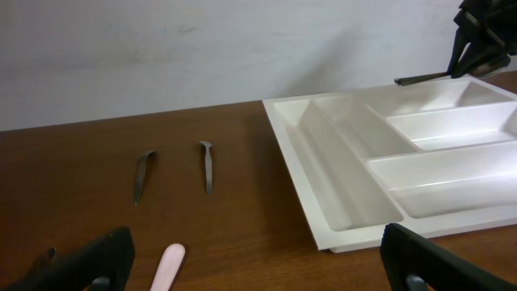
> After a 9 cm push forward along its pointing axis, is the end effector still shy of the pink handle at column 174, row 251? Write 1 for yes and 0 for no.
1
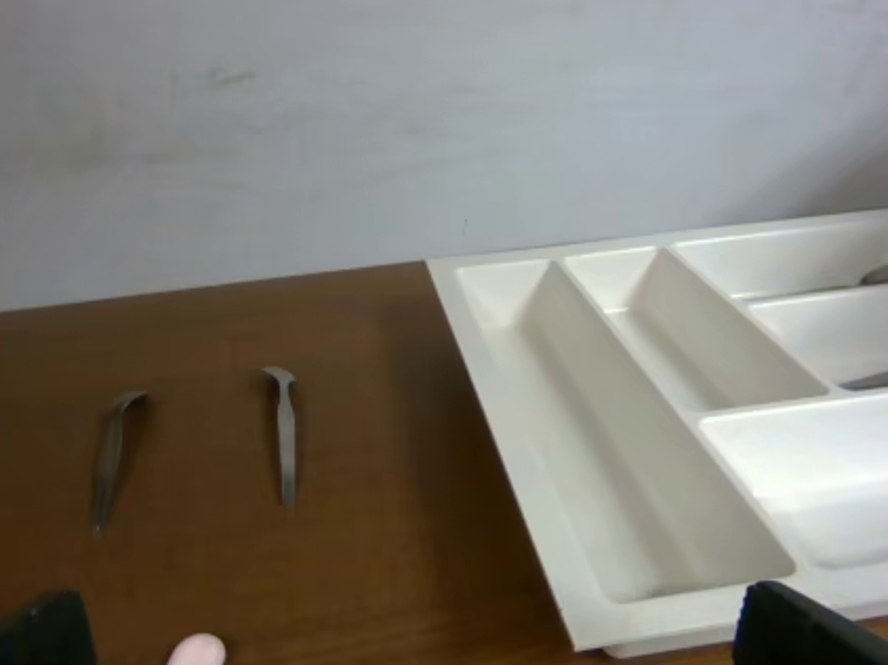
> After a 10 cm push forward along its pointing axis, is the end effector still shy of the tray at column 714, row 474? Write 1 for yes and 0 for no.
1
